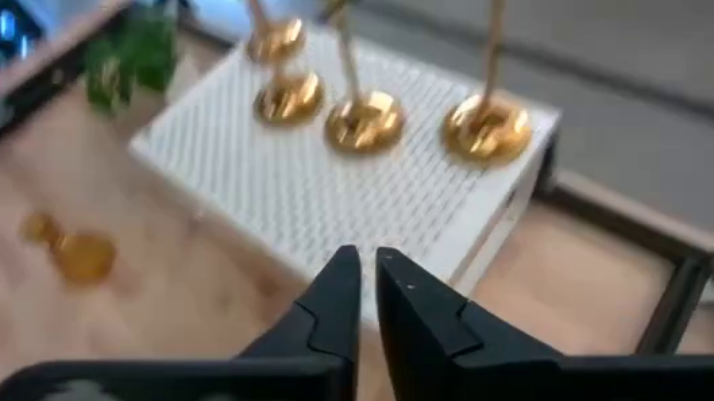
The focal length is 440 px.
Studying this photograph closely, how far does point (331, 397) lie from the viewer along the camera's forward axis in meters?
0.04

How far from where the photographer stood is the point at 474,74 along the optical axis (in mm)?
1781

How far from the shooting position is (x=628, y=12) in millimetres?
1786

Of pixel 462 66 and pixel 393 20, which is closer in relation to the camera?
pixel 462 66

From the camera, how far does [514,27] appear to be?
1.86 metres

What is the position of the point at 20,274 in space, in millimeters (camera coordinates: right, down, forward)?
(-414, 92, 517)

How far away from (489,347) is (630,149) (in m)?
1.64

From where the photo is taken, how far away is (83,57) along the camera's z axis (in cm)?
72.8

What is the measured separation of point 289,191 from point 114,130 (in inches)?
16.84

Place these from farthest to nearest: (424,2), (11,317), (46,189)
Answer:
1. (424,2)
2. (46,189)
3. (11,317)

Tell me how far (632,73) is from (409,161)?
1.64 m

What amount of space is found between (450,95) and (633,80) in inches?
61.25

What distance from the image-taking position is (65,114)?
674mm

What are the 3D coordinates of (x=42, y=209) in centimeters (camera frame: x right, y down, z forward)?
(-42.4, 1.3, 56.9)

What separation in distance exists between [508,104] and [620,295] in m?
0.21

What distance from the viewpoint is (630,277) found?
0.41 m

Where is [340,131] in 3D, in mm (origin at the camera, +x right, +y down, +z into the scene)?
(-14, -57, 364)

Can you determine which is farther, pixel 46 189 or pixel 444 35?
pixel 444 35

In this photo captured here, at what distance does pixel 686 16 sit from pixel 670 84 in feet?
1.24

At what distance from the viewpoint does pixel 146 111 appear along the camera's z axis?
646 mm

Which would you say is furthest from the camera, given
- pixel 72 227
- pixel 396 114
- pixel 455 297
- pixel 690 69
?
pixel 690 69

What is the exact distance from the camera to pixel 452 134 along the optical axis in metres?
0.34

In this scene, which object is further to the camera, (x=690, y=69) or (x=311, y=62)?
(x=690, y=69)
